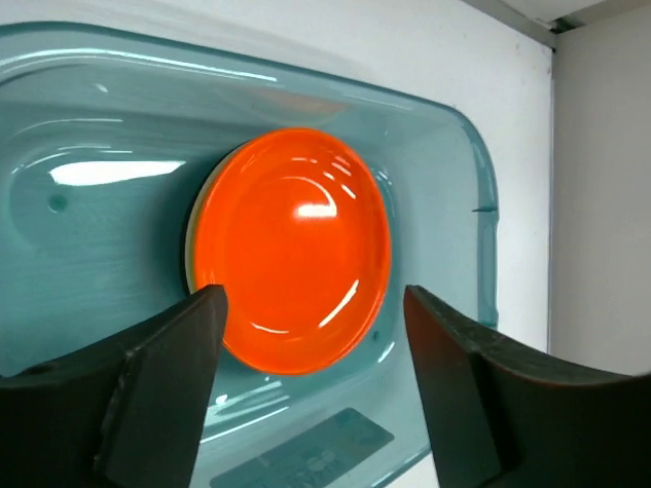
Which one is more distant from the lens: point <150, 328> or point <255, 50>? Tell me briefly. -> Point <255, 50> is the farther one.
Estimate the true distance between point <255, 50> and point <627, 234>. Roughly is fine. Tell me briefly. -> My estimate is 607 mm.
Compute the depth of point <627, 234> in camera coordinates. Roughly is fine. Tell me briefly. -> 595 mm from the camera.
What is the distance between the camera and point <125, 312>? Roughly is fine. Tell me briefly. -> Maybe 229 mm.
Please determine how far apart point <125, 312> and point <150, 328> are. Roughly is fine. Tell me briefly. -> Looks like 148 mm.
